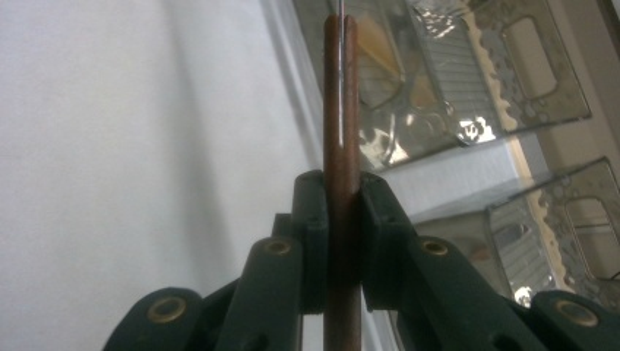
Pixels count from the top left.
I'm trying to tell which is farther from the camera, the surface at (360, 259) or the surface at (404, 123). surface at (404, 123)
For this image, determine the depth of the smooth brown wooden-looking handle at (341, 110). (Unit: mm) 92
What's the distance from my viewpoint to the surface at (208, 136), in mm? 156
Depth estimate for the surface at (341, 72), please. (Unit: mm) 92
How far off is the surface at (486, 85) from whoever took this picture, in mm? 354
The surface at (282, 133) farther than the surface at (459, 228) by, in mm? 34
